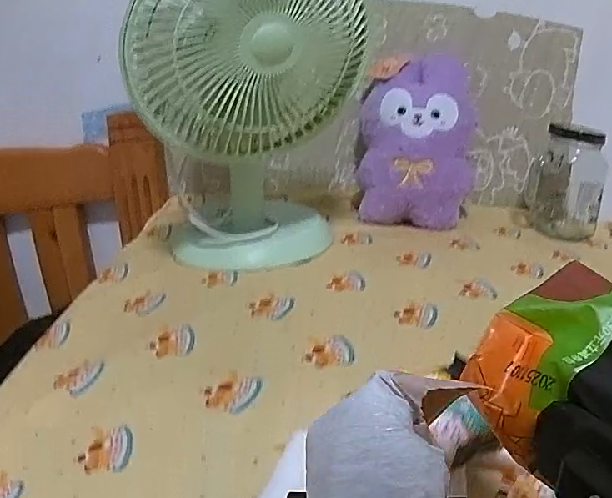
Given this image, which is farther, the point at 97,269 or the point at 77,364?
the point at 97,269

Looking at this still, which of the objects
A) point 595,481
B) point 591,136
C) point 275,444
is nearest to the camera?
point 595,481

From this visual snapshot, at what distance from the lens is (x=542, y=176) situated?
579 millimetres

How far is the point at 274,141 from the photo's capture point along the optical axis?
45.1 centimetres

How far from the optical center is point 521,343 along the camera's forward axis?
0.119 metres

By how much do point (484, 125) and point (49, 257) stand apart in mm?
667

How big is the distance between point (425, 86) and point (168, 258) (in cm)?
35.5

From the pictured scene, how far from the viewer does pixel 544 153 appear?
1.874ft

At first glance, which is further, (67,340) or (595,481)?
(67,340)

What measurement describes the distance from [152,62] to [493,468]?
36.5 centimetres

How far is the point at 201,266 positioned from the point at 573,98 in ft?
1.745

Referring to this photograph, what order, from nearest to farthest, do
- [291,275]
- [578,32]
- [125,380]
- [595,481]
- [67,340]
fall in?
[595,481] → [125,380] → [67,340] → [291,275] → [578,32]

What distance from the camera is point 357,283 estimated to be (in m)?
0.457

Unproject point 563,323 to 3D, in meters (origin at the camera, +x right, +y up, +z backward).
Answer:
(0.065, -0.017, -0.118)

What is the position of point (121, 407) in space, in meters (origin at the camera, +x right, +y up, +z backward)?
(-0.120, -0.094, -0.302)

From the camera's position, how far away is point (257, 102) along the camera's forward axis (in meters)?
0.405

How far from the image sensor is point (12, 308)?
2.605 ft

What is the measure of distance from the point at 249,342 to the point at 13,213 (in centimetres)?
57.4

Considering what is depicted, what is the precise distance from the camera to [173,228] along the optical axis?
61.0 cm

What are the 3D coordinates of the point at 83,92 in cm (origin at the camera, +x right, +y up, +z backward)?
(-32.1, 24.1, -67.6)

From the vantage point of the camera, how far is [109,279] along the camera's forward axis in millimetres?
484

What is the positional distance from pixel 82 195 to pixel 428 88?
492 millimetres

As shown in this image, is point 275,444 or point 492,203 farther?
point 492,203
